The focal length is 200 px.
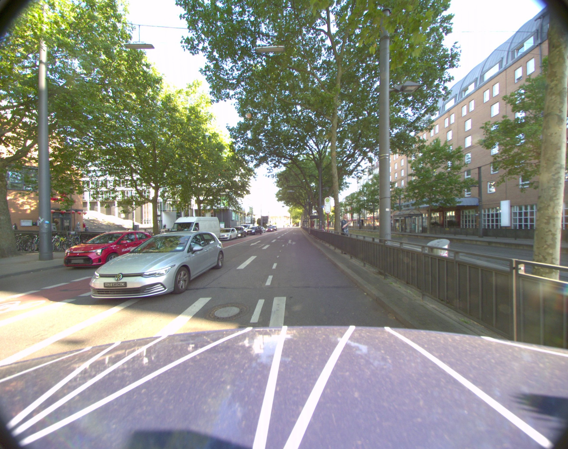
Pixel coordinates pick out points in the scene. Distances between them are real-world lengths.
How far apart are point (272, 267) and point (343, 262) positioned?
282cm

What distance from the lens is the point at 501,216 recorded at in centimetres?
2788

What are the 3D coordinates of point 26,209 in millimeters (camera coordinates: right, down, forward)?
(-35180, -2394, 27107)

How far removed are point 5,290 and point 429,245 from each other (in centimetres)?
2135

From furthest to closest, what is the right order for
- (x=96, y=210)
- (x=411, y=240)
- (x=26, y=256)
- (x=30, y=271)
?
1. (x=96, y=210)
2. (x=411, y=240)
3. (x=26, y=256)
4. (x=30, y=271)

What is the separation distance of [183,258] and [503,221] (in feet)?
130

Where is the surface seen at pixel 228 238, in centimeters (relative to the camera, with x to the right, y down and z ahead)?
(-663, 137, 2326)

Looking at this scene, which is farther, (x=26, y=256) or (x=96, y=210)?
(x=96, y=210)

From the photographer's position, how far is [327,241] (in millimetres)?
12567

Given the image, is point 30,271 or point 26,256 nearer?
point 30,271

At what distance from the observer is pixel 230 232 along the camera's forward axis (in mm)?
24143

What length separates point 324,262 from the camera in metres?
8.60

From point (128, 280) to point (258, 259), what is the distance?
6.25 metres

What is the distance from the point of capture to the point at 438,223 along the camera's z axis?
38.8 m

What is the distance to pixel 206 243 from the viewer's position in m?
6.55

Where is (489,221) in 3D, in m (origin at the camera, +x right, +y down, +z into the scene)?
(30.53, -0.77, 29.73)

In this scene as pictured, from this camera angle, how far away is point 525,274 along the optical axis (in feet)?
21.8

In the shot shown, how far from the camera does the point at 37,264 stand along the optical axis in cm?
903

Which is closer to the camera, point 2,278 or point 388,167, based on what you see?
point 388,167

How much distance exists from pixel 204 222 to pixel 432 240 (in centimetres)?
2099

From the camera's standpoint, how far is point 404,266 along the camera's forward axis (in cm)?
396

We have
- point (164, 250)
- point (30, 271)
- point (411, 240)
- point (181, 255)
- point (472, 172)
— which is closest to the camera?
point (181, 255)

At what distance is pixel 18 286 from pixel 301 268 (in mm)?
9108
